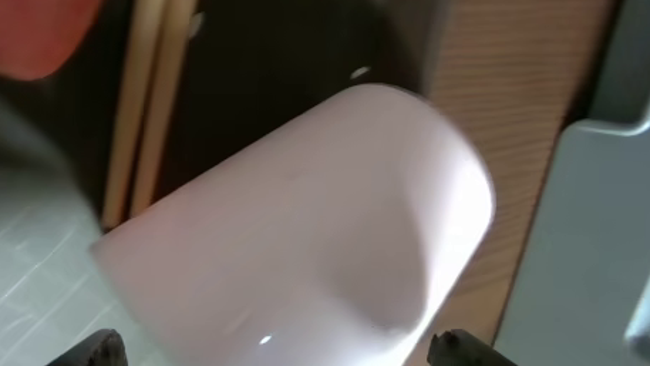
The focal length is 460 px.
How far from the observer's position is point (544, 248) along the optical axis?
0.256 m

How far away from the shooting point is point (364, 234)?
0.090 meters

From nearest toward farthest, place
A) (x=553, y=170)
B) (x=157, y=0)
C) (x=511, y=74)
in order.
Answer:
(x=157, y=0) < (x=511, y=74) < (x=553, y=170)

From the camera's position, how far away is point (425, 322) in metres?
0.104

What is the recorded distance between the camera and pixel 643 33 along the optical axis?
21.5 centimetres

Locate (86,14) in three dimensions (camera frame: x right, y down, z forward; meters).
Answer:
(-0.046, -0.033, 0.086)

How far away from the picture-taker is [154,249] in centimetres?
8.4

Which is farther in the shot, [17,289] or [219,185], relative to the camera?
[17,289]

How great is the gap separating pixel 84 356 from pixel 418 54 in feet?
0.454

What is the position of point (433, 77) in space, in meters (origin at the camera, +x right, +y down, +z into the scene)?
(0.040, -0.039, 0.177)

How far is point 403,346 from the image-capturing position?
0.100m

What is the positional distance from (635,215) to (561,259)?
4.2 centimetres

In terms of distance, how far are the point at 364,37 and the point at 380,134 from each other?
0.059 meters

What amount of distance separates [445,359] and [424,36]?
0.370 ft

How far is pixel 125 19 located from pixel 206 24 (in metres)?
0.020

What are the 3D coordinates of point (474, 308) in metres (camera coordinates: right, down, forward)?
(0.081, 0.069, 0.260)

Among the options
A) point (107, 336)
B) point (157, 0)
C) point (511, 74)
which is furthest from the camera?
point (511, 74)

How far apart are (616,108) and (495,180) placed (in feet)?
0.210

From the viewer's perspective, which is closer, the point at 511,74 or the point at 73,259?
the point at 73,259

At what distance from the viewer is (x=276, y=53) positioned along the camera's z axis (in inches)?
5.21

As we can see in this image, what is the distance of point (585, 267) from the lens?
9.46 inches

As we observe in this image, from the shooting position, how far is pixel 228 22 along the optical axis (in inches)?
4.77

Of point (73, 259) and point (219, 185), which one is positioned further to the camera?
point (73, 259)
